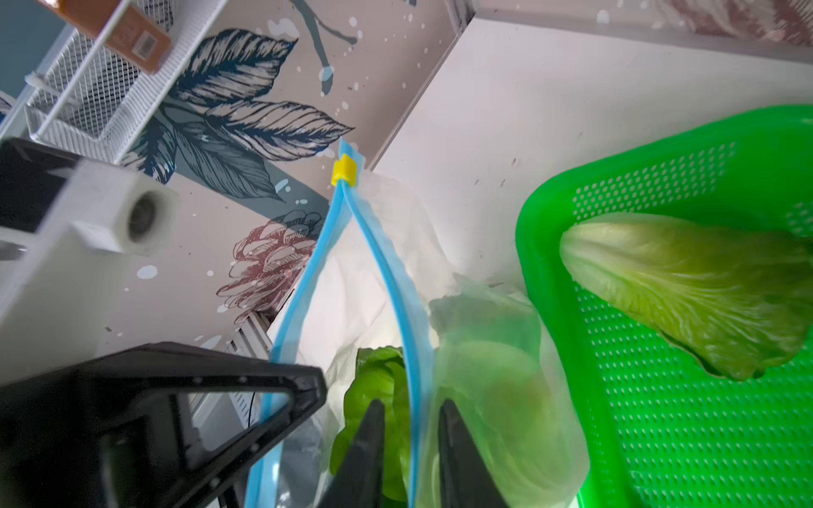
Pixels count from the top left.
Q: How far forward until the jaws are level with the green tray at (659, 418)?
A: 12.5 centimetres
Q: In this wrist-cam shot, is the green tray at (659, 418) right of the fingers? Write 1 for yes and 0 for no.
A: 1
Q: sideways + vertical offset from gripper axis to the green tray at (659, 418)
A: 25.0 centimetres to the right; 17.9 centimetres down
